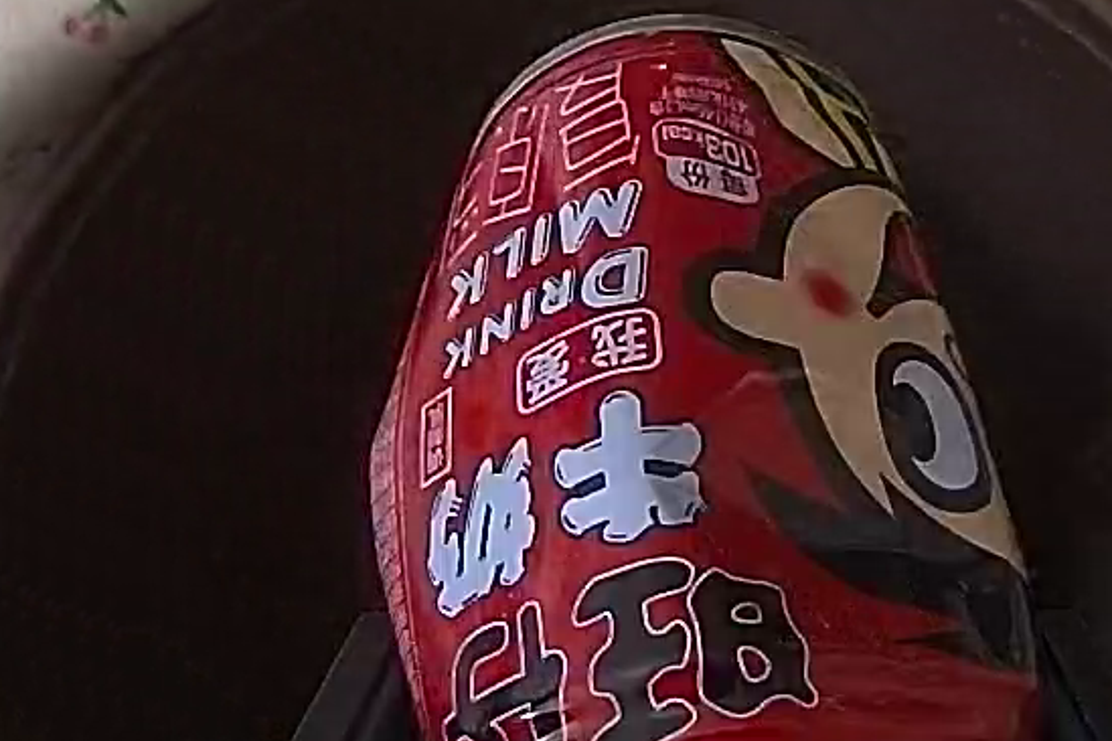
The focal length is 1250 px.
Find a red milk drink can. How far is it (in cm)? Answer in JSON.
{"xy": [697, 545], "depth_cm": 9.1}
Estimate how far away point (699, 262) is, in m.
0.107
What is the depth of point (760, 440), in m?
0.096
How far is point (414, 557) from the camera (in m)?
0.104
